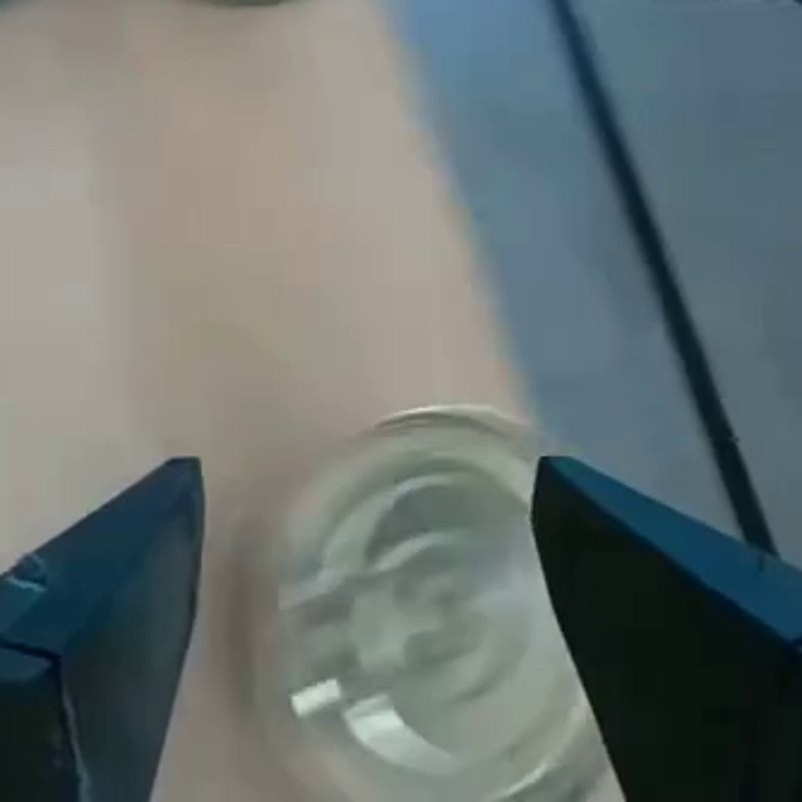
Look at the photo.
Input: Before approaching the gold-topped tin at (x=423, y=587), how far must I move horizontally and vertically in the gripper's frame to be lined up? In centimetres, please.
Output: 1.3 centimetres right and 4.7 centimetres down
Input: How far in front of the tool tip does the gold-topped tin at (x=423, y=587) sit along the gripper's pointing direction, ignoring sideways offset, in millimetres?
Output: 44 millimetres
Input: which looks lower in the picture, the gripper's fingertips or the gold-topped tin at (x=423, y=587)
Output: the gold-topped tin at (x=423, y=587)
